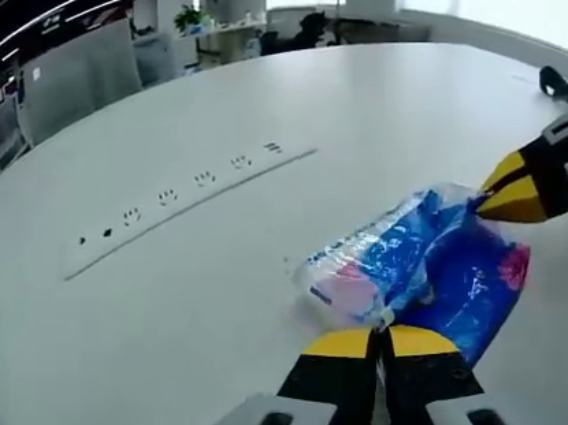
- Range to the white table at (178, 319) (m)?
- approximately 0.167 meters
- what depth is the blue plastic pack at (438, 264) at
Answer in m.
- approximately 0.145 meters
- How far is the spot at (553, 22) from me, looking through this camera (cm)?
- approximately 95.2 centimeters
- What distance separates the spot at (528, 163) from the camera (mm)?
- approximately 131 millimeters
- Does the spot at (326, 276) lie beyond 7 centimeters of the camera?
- yes
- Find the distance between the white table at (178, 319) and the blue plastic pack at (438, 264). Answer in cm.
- approximately 16.1 centimeters
